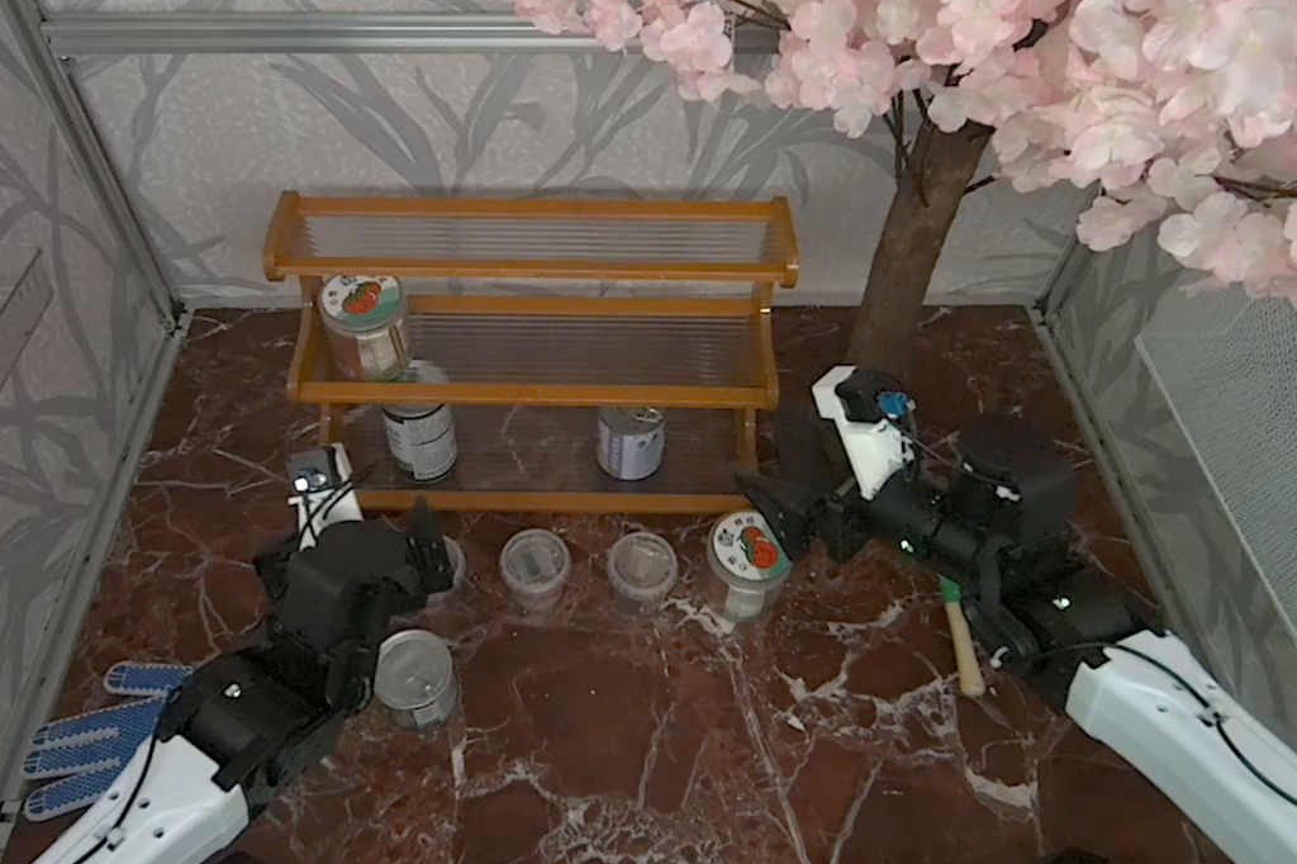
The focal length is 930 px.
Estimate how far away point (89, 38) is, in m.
0.954
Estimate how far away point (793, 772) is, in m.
0.855
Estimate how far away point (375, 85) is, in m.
1.029
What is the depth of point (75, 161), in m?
1.057
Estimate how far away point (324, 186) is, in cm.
113.3
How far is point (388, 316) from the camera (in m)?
0.899
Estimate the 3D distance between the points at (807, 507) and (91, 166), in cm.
87.9
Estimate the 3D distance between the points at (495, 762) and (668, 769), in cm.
15.9
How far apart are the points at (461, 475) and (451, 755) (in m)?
0.310
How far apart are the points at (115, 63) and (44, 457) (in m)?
0.432
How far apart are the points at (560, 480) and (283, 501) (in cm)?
31.1
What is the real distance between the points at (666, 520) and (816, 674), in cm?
22.2
